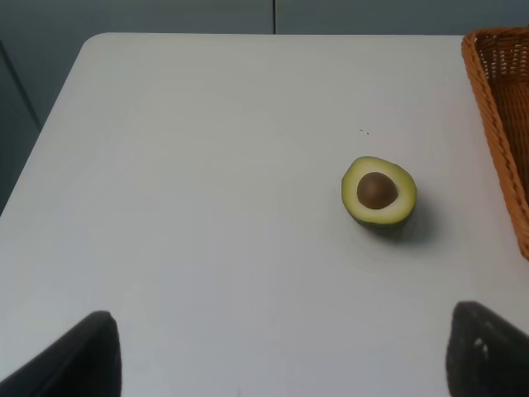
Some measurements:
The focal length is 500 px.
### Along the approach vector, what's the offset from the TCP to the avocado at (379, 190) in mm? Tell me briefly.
About 279 millimeters.

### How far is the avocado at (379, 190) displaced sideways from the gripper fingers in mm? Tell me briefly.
89 millimeters right, roughly.

